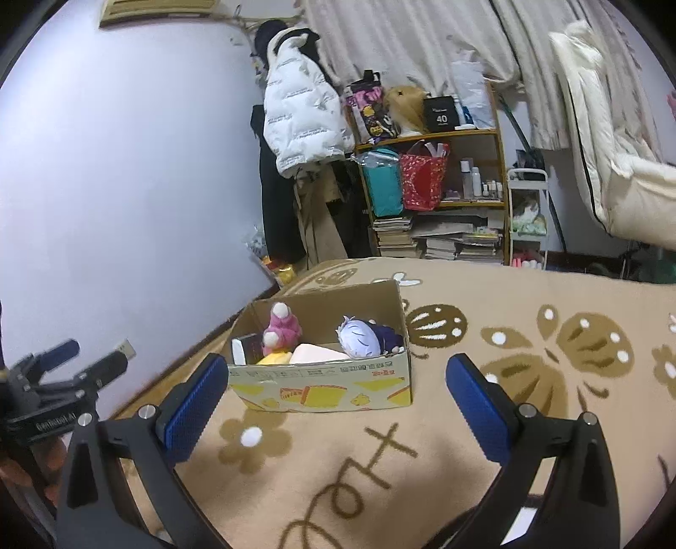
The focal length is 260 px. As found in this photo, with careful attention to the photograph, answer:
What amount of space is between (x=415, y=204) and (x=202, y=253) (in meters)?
1.051

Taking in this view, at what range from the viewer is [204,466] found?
0.258 meters

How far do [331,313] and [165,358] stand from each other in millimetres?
1103

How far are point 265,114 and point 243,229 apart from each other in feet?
2.138

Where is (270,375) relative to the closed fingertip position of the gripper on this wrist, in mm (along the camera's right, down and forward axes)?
(-81, 77, 158)

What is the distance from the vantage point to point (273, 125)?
90.5 cm

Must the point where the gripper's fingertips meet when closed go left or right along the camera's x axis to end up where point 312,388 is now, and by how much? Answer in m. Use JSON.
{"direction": "left", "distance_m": 0.032}

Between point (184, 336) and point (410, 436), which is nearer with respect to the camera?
point (410, 436)

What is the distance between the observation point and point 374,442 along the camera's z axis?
0.268 metres

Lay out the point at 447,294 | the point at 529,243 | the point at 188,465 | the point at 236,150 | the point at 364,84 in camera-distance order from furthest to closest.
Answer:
1. the point at 236,150
2. the point at 529,243
3. the point at 364,84
4. the point at 447,294
5. the point at 188,465

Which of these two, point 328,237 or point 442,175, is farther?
point 328,237

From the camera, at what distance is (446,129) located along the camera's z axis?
0.919 m

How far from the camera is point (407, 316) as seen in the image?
45.9cm

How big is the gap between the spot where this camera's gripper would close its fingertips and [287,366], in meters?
0.165

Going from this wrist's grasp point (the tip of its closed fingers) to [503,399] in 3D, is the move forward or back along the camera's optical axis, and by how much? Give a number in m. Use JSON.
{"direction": "back", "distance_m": 0.062}

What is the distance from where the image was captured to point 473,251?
115.0 centimetres

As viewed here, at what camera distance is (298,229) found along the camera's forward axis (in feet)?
4.237

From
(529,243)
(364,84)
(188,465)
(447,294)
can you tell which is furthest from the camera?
(529,243)

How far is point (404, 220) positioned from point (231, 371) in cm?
109.8

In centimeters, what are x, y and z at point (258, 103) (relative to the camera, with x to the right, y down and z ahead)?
(-49.1, -109.8, 129.2)

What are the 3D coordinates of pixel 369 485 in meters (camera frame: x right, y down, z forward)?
(0.036, 0.226, 0.219)

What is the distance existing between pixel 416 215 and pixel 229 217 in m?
0.971

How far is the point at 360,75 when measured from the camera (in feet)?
3.546

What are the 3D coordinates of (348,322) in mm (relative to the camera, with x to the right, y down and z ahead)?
(16, 60, 360)

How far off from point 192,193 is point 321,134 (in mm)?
690

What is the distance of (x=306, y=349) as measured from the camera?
32.7cm

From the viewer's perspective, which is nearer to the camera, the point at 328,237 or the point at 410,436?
the point at 410,436
